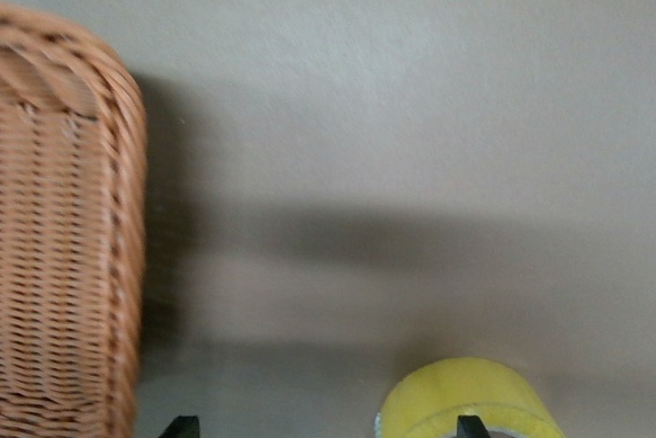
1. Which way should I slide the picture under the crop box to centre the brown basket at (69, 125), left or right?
Right
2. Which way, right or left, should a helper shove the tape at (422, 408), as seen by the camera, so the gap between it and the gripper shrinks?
Left
